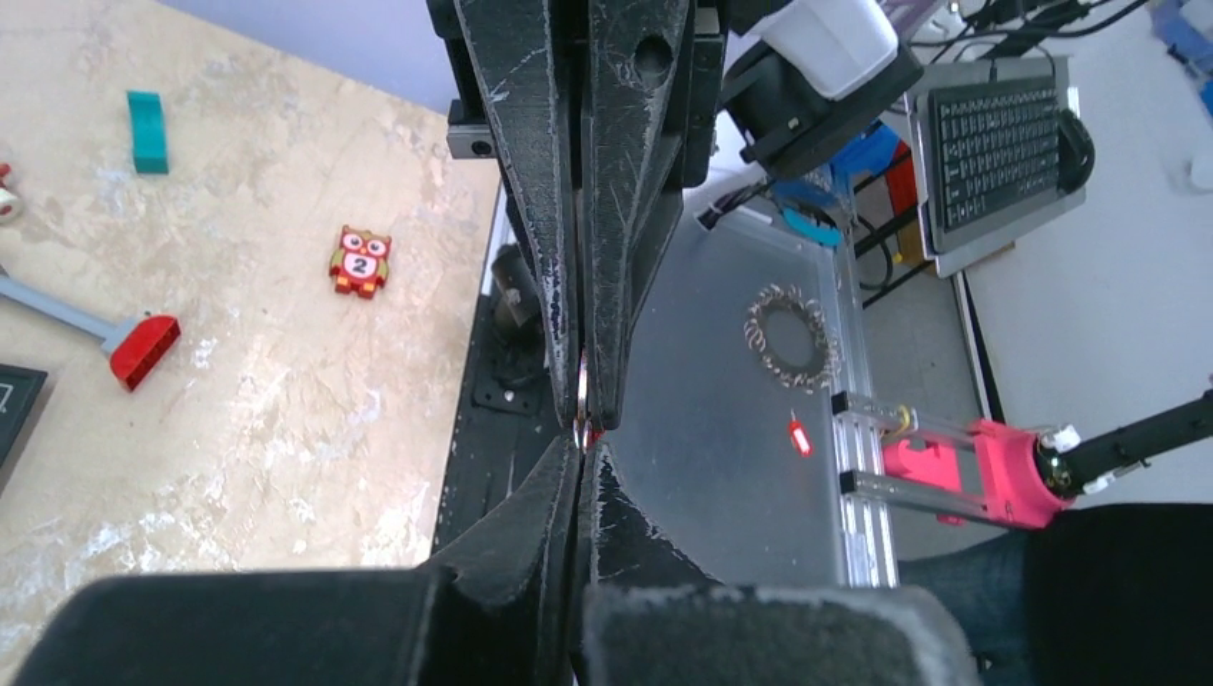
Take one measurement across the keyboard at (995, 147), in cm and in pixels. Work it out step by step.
Physical size ~ 12.7 cm
Edges: (992, 83), (999, 208)
Size in pixels = sqrt((999 - 992)**2 + (208 - 83)**2) = 125 px
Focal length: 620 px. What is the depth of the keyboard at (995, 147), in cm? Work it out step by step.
Depth = focal length * physical size / size in pixels = 620 * 12.7 / 125 = 63.0 cm
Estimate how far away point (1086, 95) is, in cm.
240.1
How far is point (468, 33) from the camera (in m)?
0.121
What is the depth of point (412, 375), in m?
0.615
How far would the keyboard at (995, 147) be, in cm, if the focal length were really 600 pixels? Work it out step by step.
Depth = focal length * physical size / size in pixels = 600 * 12.7 / 125 = 61.0 cm
